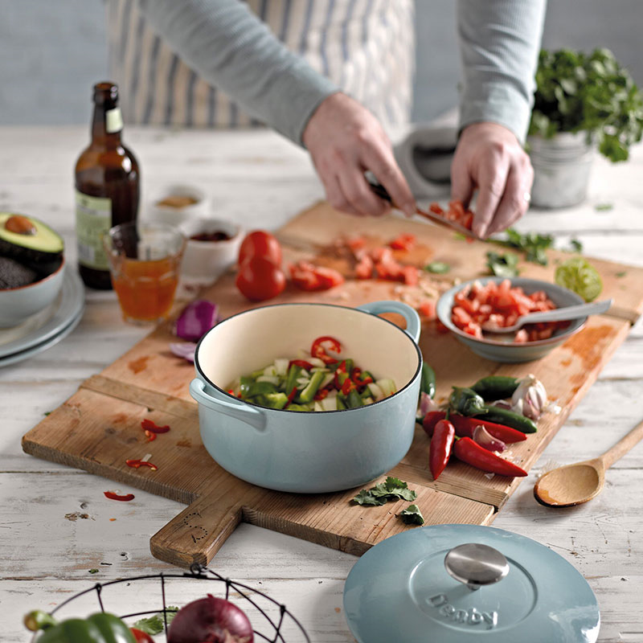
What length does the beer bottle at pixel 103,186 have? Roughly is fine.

0.2 meters

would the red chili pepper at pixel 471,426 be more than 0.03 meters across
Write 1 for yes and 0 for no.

0

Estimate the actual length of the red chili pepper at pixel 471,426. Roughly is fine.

0.1 meters

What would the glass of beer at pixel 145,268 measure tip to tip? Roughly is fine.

0.1 meters

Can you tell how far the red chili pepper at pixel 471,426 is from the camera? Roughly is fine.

1.3 meters

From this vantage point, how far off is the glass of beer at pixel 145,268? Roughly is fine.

1.4 meters

